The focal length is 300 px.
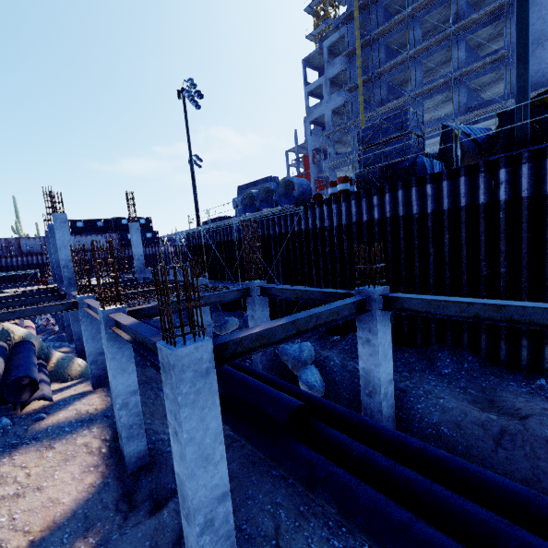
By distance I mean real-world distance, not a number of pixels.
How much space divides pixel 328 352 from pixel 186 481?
8969 millimetres

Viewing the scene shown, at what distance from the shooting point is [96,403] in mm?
10681

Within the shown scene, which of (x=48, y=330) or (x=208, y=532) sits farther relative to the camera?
(x=48, y=330)

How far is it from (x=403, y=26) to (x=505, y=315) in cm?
3965

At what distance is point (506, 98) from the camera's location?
2539 centimetres

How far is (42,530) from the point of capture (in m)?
6.58

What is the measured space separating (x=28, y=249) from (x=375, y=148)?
150ft

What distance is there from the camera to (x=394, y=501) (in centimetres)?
487

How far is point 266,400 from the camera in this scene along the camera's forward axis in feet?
22.1

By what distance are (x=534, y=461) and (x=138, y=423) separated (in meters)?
9.61

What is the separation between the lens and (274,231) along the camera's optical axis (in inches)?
654

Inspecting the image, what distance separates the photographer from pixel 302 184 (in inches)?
623

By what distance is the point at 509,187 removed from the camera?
8.54m

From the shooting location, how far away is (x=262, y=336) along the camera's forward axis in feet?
17.3

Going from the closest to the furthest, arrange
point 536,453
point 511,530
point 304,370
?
point 511,530
point 536,453
point 304,370

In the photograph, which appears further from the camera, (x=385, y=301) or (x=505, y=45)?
(x=505, y=45)

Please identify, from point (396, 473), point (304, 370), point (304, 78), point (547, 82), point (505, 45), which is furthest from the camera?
point (304, 78)

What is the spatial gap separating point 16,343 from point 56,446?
29.3ft

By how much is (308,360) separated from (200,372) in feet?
26.0

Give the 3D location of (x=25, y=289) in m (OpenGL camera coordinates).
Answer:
(-17.03, -1.08, -20.01)

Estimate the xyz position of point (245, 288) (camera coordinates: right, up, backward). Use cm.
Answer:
(-107, -56, -1107)

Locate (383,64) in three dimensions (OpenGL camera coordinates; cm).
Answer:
(1252, 2403, -3462)

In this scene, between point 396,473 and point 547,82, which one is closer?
point 396,473
